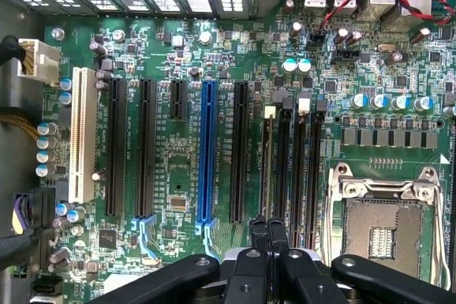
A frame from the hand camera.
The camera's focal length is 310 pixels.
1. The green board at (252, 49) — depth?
About 20.5 cm.
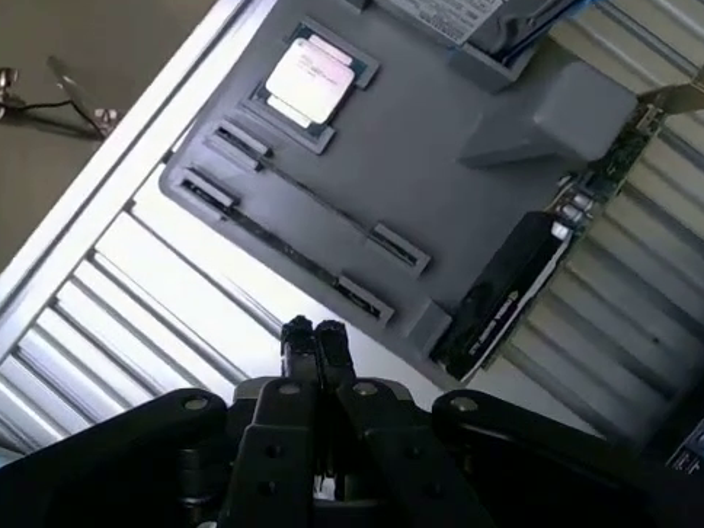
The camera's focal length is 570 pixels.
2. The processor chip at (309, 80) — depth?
About 33.0 cm.
